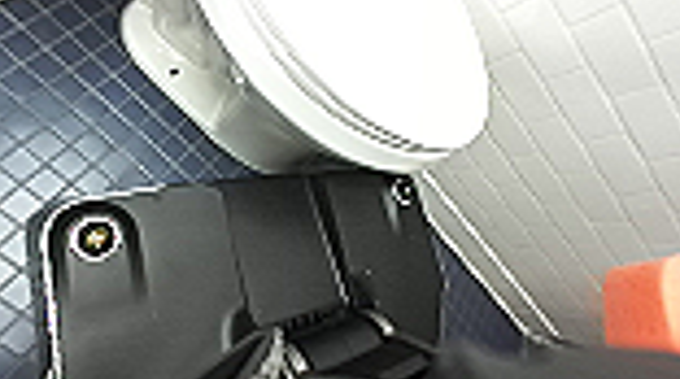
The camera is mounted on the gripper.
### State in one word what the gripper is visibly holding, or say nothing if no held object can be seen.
Nothing

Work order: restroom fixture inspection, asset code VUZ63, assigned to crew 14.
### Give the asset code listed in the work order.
The asset code is VUZ63.

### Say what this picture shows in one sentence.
A black gripper is in front of a white toilet in a room with a dark blue tiled floor and white tiled walls, with an orange object at the right edge.

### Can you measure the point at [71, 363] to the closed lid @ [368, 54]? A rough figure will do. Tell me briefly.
528 millimeters

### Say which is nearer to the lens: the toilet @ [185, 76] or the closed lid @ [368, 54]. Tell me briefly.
The closed lid is in front.

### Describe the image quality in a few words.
Blurry, low resolution, and overexposed in places.

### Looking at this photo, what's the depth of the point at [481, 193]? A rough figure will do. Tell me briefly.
Depth: 1029 millimeters.

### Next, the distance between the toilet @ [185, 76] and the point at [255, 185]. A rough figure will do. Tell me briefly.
It's about 350 millimeters.

